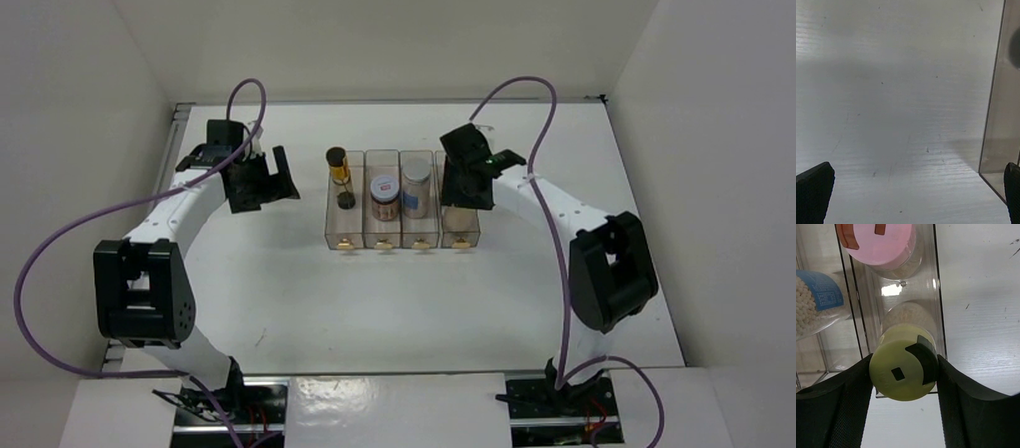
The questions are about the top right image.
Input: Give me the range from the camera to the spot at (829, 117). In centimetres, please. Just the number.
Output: 23.1
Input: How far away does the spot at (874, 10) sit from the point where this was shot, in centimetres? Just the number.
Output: 22.0
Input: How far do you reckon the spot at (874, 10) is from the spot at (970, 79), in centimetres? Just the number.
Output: 9.6
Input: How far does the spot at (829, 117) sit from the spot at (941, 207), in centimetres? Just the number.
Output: 13.7
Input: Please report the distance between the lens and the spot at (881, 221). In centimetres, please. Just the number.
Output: 26.7
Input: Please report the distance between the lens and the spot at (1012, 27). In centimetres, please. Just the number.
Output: 24.9
